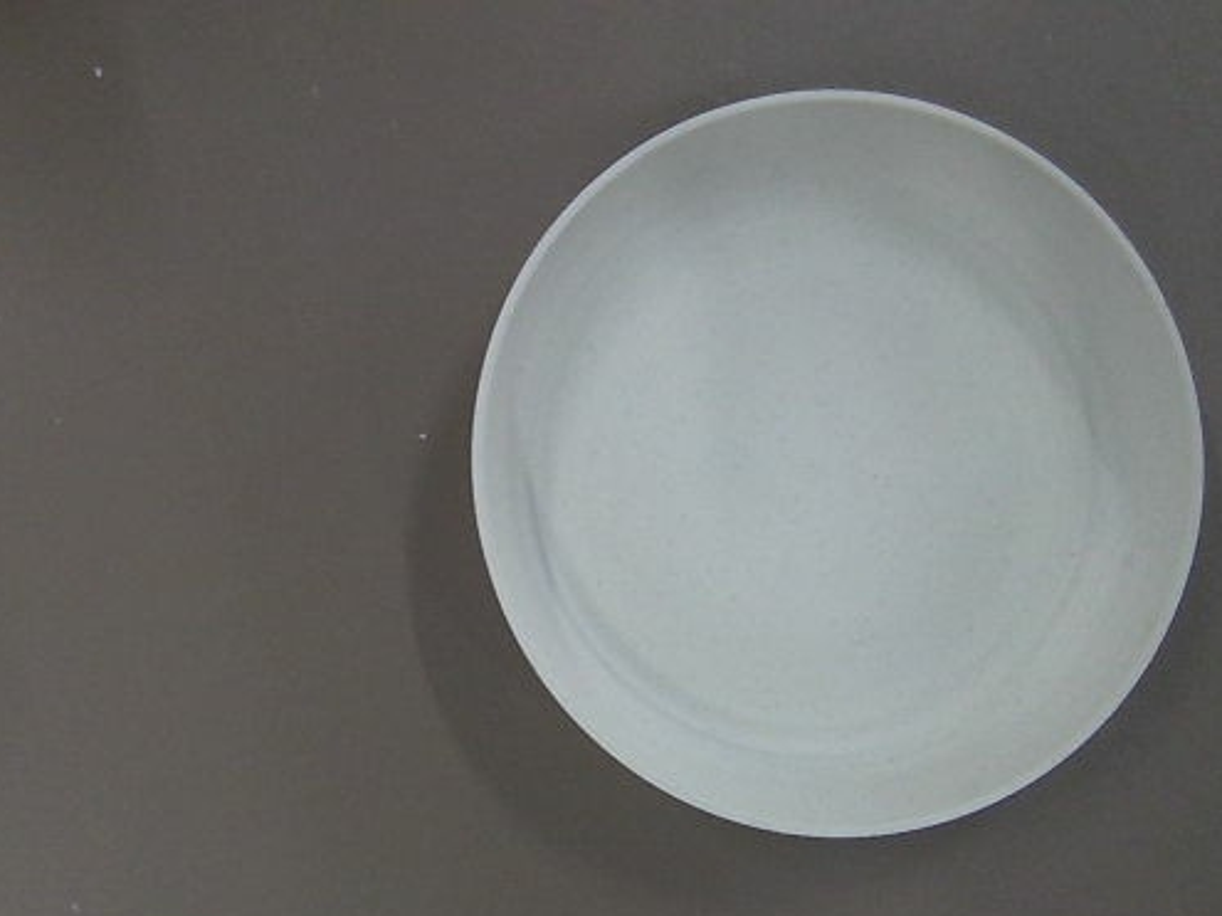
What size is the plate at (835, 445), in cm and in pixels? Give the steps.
Actual size ≈ 19.9 cm
Edge pixels: (836, 92), (836, 835)
Size in pixels = 835 − 92 = 743 px
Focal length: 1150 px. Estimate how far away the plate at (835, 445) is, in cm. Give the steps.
Depth = focal length × actual size / size in pixels = 1150 × 19.9 / 743 = 30.8 cm
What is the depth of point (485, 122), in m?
0.323
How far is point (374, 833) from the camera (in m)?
0.325
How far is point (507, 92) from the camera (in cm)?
32.3
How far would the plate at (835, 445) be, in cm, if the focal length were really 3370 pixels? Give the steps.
Depth = focal length × actual size / size in pixels = 3370 × 19.9 / 743 = 90.3 cm
